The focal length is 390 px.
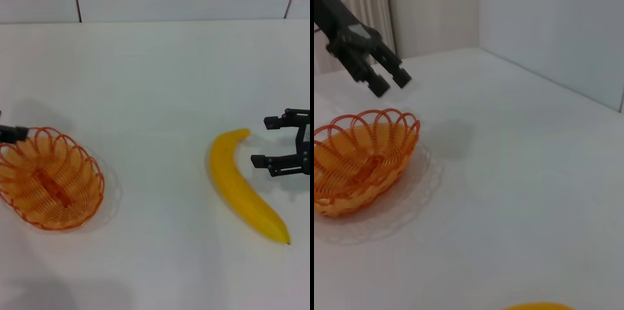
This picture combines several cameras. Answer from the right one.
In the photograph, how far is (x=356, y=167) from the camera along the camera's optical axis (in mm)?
441

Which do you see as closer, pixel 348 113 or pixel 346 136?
pixel 346 136

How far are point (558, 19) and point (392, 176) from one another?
1.248ft

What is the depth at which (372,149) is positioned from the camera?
457 millimetres

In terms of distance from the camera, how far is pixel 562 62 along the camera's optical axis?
62.6cm

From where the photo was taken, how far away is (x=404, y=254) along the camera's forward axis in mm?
331

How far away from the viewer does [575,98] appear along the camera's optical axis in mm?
596

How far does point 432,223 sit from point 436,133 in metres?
0.178

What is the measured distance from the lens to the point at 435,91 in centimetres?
63.8

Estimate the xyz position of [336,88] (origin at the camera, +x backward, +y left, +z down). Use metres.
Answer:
(-0.661, 0.223, -0.112)

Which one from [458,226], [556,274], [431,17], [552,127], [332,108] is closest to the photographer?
[556,274]

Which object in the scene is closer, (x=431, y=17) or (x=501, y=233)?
(x=501, y=233)

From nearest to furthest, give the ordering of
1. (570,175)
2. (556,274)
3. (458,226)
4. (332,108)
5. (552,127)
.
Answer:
(556,274) < (458,226) < (570,175) < (552,127) < (332,108)

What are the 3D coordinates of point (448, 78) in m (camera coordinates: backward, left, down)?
(-0.690, 0.036, -0.135)

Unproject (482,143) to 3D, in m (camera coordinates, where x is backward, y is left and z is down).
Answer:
(-0.487, -0.017, -0.014)

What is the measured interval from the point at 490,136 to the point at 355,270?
0.250 meters

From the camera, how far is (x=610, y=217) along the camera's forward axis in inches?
14.36

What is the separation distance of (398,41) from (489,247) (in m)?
1.488

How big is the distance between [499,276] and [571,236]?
3.10 inches

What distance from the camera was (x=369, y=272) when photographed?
0.315 metres

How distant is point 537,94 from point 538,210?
0.284 metres

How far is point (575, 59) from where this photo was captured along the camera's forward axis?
60.0 centimetres
